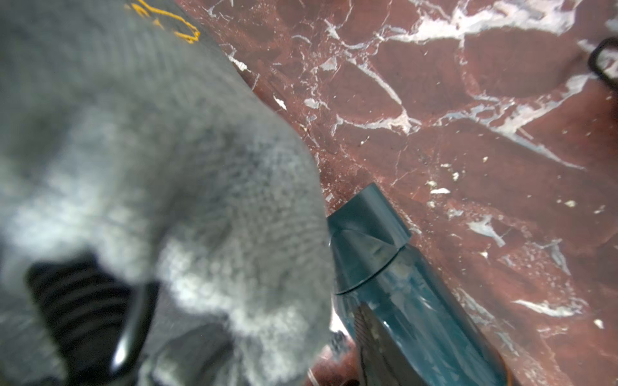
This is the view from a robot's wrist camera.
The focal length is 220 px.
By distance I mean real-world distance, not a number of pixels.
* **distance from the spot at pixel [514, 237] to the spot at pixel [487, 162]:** 0.052 m
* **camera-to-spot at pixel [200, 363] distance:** 0.059 m
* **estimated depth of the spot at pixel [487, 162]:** 0.154 m
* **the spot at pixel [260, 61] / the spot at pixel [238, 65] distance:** 0.022 m
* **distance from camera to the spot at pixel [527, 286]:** 0.150 m
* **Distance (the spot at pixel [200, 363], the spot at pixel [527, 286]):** 0.206 m
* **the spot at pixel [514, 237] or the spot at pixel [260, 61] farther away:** the spot at pixel [260, 61]
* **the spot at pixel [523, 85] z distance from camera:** 0.148 m
